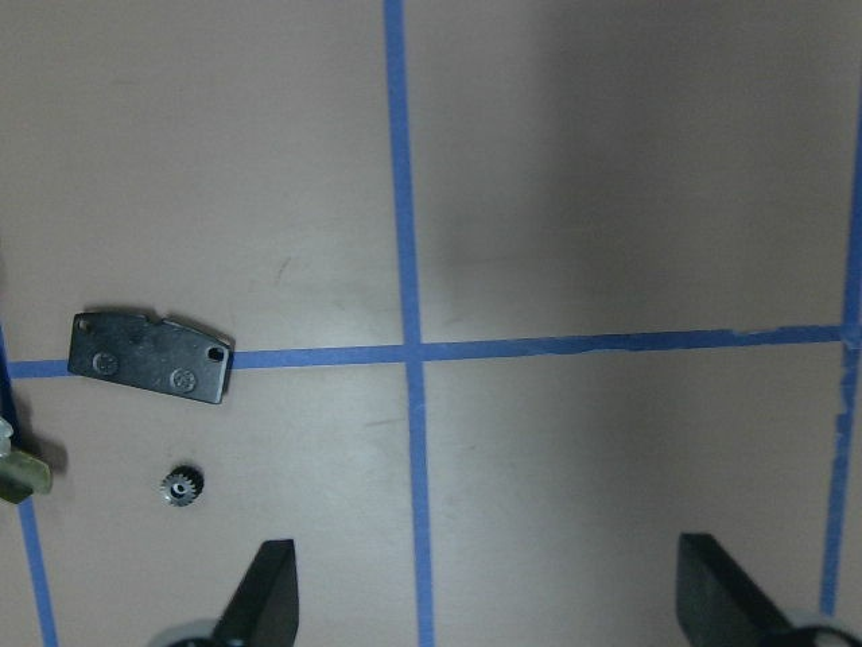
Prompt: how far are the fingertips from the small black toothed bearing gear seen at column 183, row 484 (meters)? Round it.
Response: Around 0.26 metres.

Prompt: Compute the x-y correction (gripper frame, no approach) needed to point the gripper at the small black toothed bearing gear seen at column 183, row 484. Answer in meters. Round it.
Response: Left by 0.16 metres, then down by 0.06 metres.

